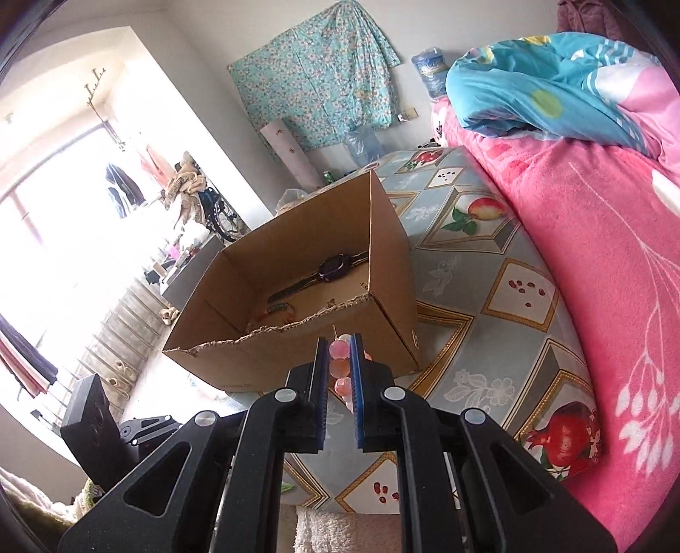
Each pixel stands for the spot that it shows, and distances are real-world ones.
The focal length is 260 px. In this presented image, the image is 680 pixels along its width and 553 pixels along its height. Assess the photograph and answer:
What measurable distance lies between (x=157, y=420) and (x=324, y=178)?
2.31 m

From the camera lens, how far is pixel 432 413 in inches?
2.69

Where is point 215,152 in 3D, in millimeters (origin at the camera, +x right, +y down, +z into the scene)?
(-912, -965, 1642)

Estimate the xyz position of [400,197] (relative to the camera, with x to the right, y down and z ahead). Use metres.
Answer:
(0.119, -0.158, 0.465)

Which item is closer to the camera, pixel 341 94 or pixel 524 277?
pixel 524 277

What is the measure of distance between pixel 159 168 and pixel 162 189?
0.23 metres

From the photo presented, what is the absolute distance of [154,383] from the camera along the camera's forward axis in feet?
5.12

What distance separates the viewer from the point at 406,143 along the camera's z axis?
1.95 m

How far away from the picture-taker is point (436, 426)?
0.207 ft

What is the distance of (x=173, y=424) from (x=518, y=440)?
313mm

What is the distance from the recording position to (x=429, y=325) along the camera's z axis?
24.9 cm

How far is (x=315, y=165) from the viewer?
220.5 cm

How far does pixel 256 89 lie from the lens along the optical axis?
172.6 cm

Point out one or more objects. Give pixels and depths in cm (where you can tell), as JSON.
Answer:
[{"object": "beads", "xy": [340, 366]}, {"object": "box", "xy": [383, 264], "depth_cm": 19.7}]

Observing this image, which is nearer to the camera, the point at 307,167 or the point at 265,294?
the point at 265,294

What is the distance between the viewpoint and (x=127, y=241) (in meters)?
2.02

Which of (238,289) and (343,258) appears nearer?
(343,258)

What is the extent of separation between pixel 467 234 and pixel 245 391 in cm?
35.1
